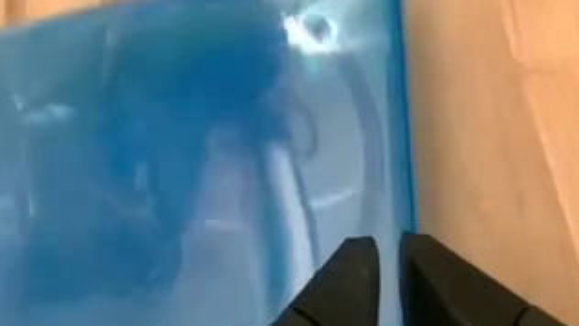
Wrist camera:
### How far off is pixel [371, 13] from whoever took this picture? (in inches)
Approximately 6.5 inches.

### Depth estimate for pixel [37, 218], please. (in inches)
Approximately 7.3 inches.

### Estimate the camera's range to pixel [143, 292]. (in inches)
Approximately 6.5 inches.

### Camera-to-pixel [464, 125] range? (in inches)
Approximately 6.8 inches.

### What's the z-distance of pixel [173, 317] from the camera? (in inches)
Approximately 6.3 inches.

### how far away is pixel [32, 299] from the camera in this shot
(in inches)
Approximately 7.0 inches.

### Range to pixel [288, 85]? (in inches)
Approximately 6.6 inches.

